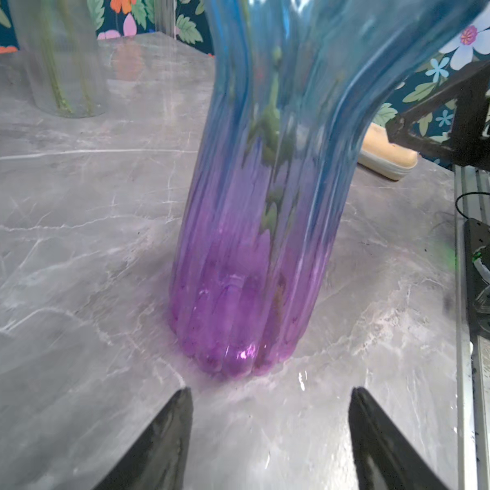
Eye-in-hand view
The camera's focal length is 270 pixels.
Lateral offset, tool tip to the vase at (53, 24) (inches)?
I'd say 9.2 in left.
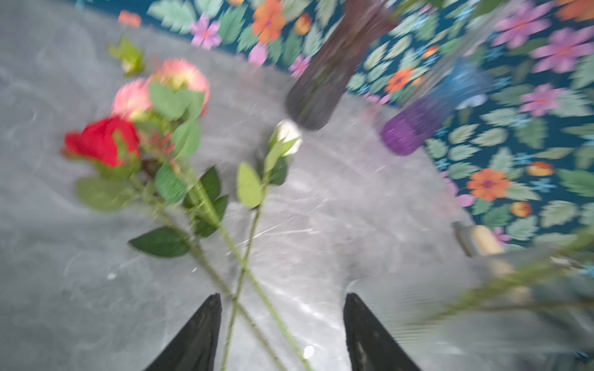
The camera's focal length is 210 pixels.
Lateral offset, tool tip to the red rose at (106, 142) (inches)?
I'd say 6.8 in left.
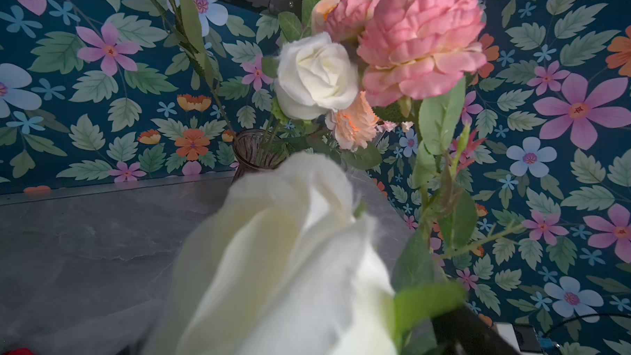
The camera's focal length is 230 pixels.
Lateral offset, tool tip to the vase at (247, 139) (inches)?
I'd say 4.7 in left.
